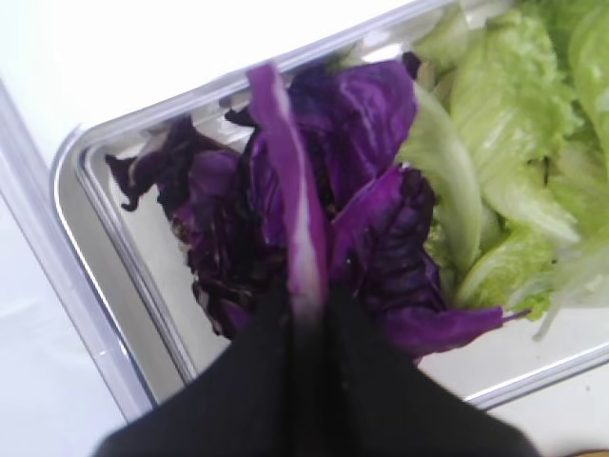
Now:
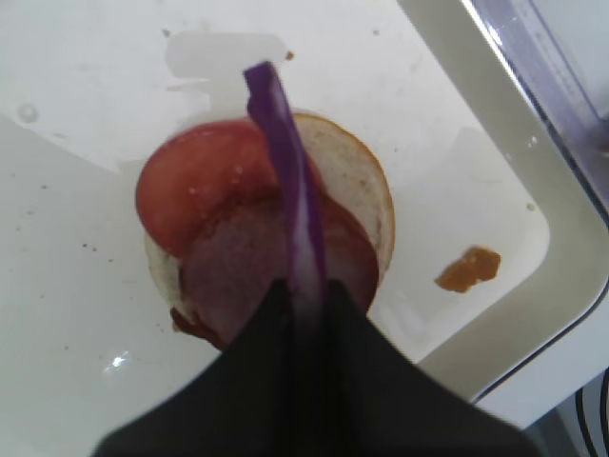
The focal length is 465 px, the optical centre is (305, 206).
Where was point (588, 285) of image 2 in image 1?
out of view
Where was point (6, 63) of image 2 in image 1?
[490, 378]
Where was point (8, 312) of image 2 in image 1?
out of view
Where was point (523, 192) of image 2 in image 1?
out of view
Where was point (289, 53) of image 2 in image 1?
out of view
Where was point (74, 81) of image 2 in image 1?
[523, 399]
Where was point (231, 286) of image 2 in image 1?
out of view
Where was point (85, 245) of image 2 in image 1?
out of view
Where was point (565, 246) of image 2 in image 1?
out of view
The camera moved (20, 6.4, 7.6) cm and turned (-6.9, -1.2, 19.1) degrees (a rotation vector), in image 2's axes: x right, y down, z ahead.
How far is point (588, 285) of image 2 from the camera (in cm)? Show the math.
In image 1: out of view, so can't triangulate
Depth ≈ 17.6 cm
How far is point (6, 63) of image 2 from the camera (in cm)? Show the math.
In image 1: (490, 378)
Lens distortion: small
Corrected for the turn = (490, 378) rotated by (6.9, 1.2, -19.1) degrees = (532, 250)
Disparity in x = 532 - 6 = 526 px
Pixels from centre = 532 - 305 = 227 px
Depth = (focal length · move right - pixels from centre · move ahead) / disparity = (465 · 20 - 227 · 7.6) / 526 = (9300 - 1725.2) / 526 = 7574.8 / 526 = 14.4 cm
